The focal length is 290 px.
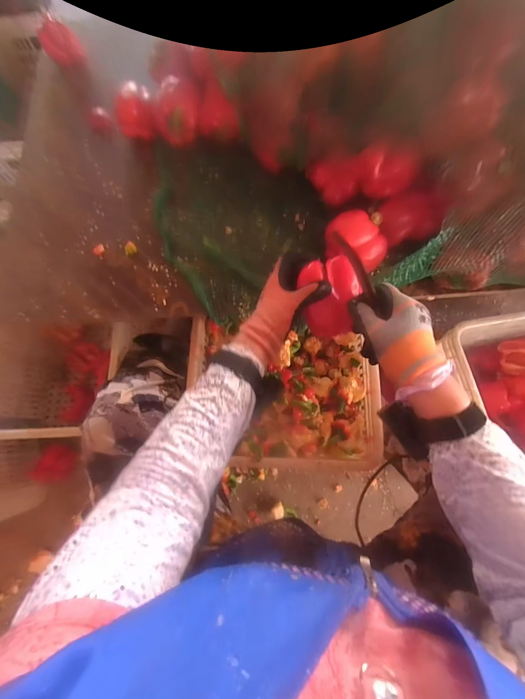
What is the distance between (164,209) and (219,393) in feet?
1.25

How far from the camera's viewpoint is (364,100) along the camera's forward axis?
450mm

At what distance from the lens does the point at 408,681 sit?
0.17 m

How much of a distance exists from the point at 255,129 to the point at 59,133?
1.391ft

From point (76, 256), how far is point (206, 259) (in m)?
0.24

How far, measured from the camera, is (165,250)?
524mm

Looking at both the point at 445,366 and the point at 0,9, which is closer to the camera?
the point at 445,366

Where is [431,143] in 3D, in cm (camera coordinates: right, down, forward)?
(24.8, -30.2, 42.3)

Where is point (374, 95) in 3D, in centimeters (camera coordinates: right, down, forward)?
(17.2, -39.1, 44.3)

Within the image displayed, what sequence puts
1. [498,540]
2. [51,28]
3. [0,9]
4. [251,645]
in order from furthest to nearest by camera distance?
[0,9] > [51,28] > [498,540] > [251,645]

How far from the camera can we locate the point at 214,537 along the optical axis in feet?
1.34

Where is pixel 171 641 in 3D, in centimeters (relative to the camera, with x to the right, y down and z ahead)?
(-4.8, 15.5, 15.3)

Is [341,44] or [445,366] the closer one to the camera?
[445,366]

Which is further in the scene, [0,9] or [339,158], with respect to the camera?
[0,9]

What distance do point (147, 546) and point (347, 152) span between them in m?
0.59

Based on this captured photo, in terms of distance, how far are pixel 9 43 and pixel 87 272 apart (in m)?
1.01

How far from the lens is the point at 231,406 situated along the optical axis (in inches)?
13.28

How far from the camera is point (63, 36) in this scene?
25.06 inches

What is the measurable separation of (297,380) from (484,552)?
358mm

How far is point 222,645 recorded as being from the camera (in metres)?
0.16

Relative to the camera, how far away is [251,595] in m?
0.19

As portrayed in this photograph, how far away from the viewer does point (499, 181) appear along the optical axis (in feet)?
1.30

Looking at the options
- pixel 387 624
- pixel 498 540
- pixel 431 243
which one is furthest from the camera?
pixel 431 243
